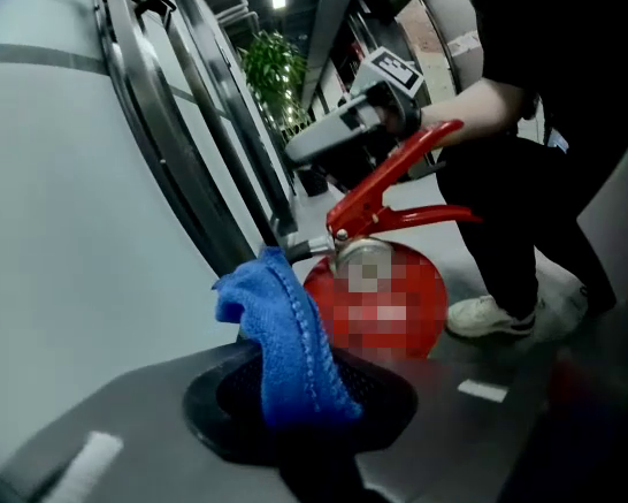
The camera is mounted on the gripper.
The spot at <217, 151> is how far from the camera?
[a] 28.6 cm
[b] 13.9 cm
[c] 20.0 cm
[d] 41.0 cm

d

the depth at the spot at <198, 326>?
[a] 12.2 cm
[b] 23.2 cm

b

How far is the spot at <429, 284> located from the spot at <254, 305>?
[a] 7.6 cm
[b] 12.0 cm

b

Which is closer: the spot at <373, 105>, the spot at <193, 227>?
[a] the spot at <193, 227>
[b] the spot at <373, 105>

b

Depth to the spot at <429, 284>, please.
[a] 11.6 cm
[b] 5.5 cm
[c] 24.3 cm

a

Guess how far the spot at <254, 305> is from the lens.
[a] 4.5 cm
[b] 8.5 cm

b

Estimate the camera's range to the spot at <196, 277>.
[a] 12.0 cm
[b] 26.3 cm

b

The spot at <193, 227> to the spot at <198, 326>, how far?
[a] 17.4 cm
[b] 2.2 cm
[c] 8.7 cm
[d] 4.3 cm

a

